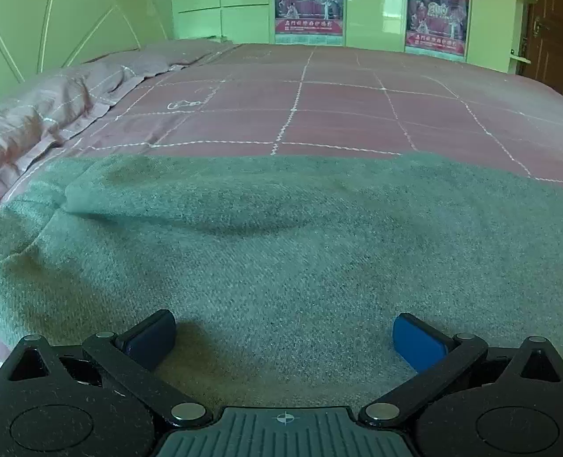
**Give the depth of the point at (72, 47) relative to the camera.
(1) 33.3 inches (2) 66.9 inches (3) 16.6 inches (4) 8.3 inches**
1

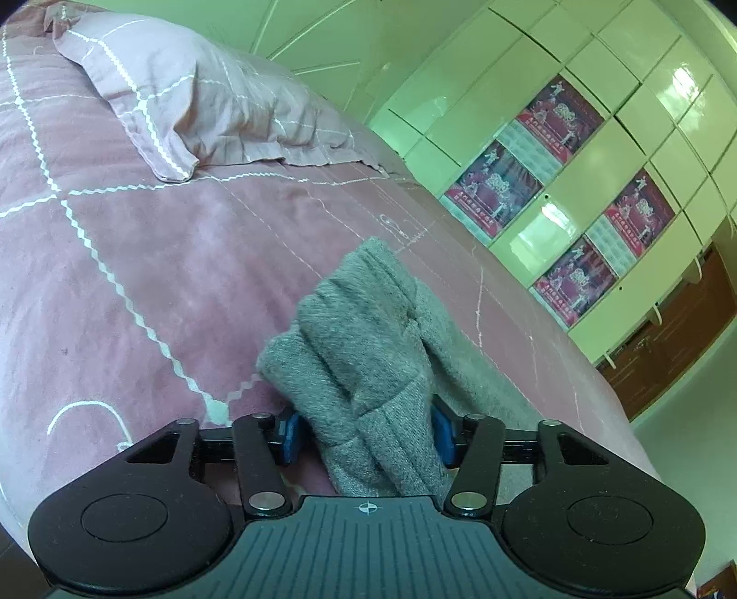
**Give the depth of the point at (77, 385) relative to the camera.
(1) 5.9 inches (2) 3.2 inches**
2

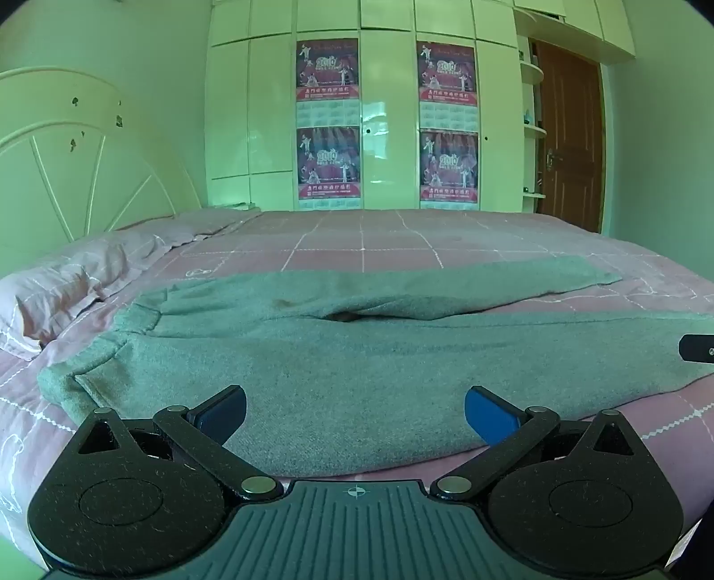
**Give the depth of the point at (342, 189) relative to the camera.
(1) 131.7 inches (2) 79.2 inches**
2

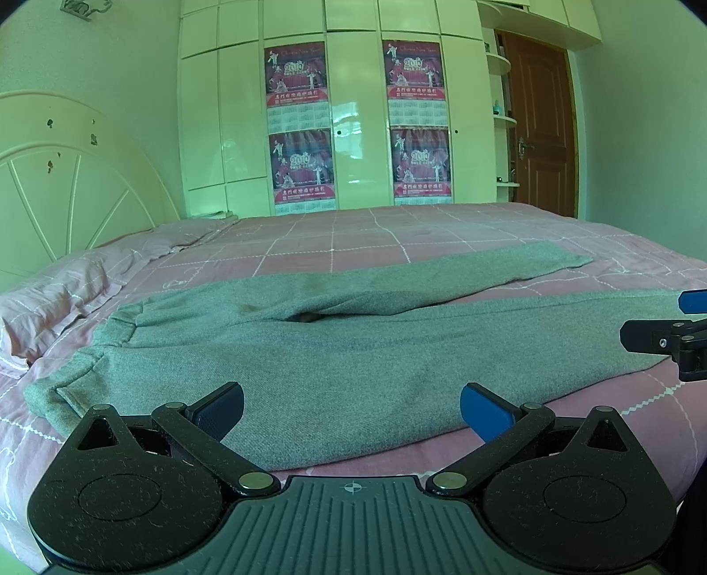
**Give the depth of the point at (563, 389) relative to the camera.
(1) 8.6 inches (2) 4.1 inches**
1

